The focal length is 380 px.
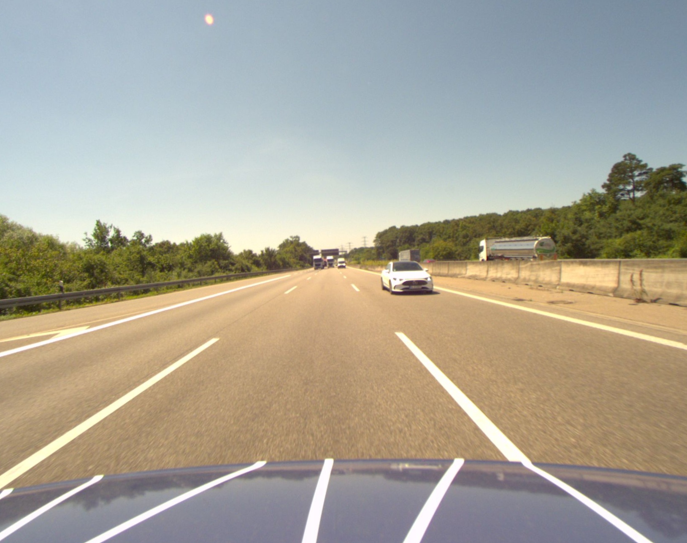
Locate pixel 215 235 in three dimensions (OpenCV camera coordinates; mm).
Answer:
(-19522, -5361, 56942)

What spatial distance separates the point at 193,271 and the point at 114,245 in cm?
776

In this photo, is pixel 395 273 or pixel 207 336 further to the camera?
pixel 395 273

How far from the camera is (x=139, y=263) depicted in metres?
28.9

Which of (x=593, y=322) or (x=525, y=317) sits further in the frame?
(x=525, y=317)

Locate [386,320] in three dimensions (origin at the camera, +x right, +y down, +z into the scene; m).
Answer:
(1.16, 1.35, 10.72)

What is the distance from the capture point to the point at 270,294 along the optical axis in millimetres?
20356

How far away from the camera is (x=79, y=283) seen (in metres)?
21.1

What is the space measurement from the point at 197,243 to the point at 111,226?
56.1 ft

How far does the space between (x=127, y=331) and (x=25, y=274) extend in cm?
1504

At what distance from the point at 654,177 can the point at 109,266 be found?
77410mm

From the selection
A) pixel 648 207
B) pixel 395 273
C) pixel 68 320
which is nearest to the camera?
pixel 68 320

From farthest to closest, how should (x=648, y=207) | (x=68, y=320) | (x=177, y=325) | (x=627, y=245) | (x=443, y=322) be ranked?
(x=648, y=207), (x=627, y=245), (x=68, y=320), (x=177, y=325), (x=443, y=322)

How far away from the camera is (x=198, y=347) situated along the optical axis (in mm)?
7675

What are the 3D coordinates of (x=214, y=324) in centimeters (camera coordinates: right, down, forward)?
(-373, 150, 1084)

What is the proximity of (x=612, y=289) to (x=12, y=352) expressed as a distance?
16506 mm

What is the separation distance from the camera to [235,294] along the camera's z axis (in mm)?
21426

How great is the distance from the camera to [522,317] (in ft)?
34.5

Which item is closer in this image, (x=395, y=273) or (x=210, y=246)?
(x=395, y=273)

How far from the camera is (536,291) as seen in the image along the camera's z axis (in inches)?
650

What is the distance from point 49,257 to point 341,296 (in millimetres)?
20287

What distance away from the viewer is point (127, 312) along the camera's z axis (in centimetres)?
1508

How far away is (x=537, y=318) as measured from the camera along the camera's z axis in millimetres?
10246
